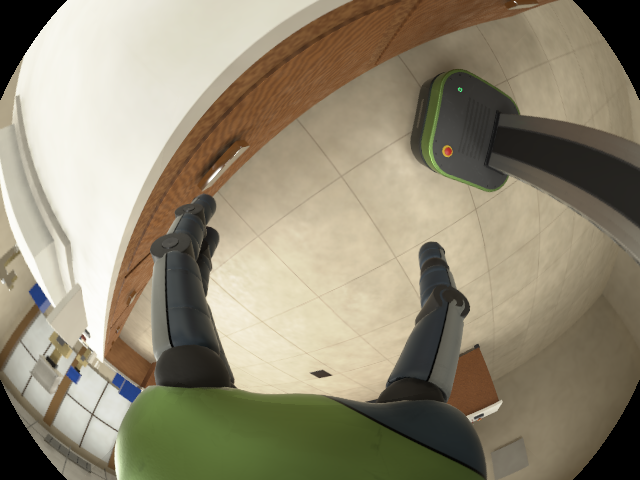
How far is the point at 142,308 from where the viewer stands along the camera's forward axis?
190.2 cm

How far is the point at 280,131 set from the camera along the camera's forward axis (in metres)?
0.84

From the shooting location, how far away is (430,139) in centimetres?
65.7

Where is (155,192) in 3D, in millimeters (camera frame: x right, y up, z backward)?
(-314, 91, -309)

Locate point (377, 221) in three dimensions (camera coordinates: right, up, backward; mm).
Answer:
(316, 102, -1124)

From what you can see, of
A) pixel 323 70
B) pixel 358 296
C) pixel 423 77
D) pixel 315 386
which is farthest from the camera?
pixel 315 386

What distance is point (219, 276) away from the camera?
142.9cm

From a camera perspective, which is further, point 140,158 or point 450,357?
point 140,158

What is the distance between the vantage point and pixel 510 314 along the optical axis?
151.6 centimetres

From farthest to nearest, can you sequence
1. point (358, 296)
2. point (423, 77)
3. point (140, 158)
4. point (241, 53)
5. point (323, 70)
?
point (358, 296), point (423, 77), point (323, 70), point (140, 158), point (241, 53)

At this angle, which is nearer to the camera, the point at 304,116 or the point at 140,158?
the point at 140,158

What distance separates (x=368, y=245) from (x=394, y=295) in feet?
1.57

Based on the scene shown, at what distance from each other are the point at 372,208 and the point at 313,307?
0.85m

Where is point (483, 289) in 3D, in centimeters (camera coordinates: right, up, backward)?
(135.2, -40.9, -133.9)

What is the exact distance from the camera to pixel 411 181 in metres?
0.99

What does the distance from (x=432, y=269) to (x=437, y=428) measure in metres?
0.09

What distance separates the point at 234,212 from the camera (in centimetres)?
115.5

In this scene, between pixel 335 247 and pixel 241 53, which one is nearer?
pixel 241 53

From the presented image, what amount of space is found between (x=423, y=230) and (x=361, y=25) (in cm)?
110.2

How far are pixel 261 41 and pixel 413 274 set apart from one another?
1.41 m

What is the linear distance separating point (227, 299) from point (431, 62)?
2.07 meters

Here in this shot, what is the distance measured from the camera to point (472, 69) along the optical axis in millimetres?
625

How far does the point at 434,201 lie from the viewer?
40.66 inches
